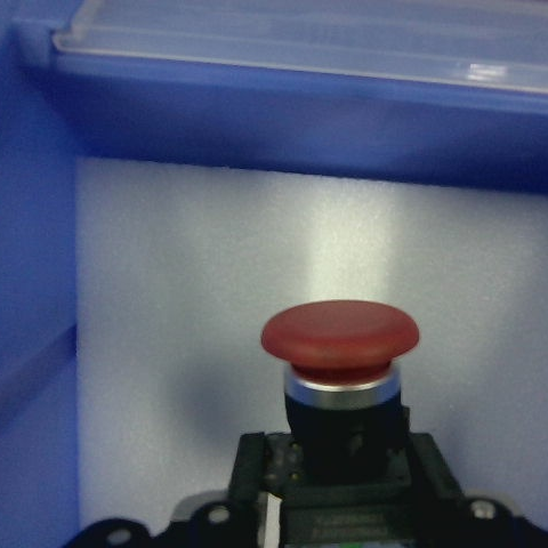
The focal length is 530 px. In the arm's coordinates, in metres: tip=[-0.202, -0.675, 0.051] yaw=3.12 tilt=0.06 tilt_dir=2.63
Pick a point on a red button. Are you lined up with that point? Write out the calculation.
Red button: pixel (336, 341)
Spot straight below the gripper: (335, 465)
Gap right in the image ≈ -0.002 m
Gap up in the image ≈ 0.044 m
Image right, in the arm's axes = (cos(yaw), sin(yaw)) = (cos(3.12), sin(3.12)) = (-1.000, 0.022)
Image up, in the arm's axes = (-sin(yaw), cos(yaw)) = (-0.022, -1.000)
Move = gap right × image right + gap up × image up = -0.002 × (-1.000, 0.022) + 0.044 × (-0.022, -1.000) = (0.001, -0.044) m
Goal = tip + move = (-0.202, -0.675) + (0.001, -0.044) = (-0.201, -0.719) m
Length of the move = √(0.001² + (-0.044)²) = 0.044 m
Lined up (within 0.02 m)? 0.044 ≥ 0.02, so no
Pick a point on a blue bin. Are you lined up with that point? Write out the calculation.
Blue bin: pixel (22, 103)
Spot straight below the gripper: (335, 465)
Gap right in the image ≈ -0.074 m
Gap up in the image ≈ 0.103 m
Image right, in the arm's axes = (cos(yaw), sin(yaw)) = (cos(3.12), sin(3.12)) = (-1.000, 0.022)
Image up, in the arm's axes = (-sin(yaw), cos(yaw)) = (-0.022, -1.000)
Move = gap right × image right + gap up × image up = -0.074 × (-1.000, 0.022) + 0.103 × (-0.022, -1.000) = (0.072, -0.105) m
Goal = tip + move = (-0.202, -0.675) + (0.072, -0.105) = (-0.130, -0.780) m
Length of the move = √(0.072² + (-0.105)²) = 0.127 m
Lined up (within 0.02 m)? 0.127 ≥ 0.02, so no
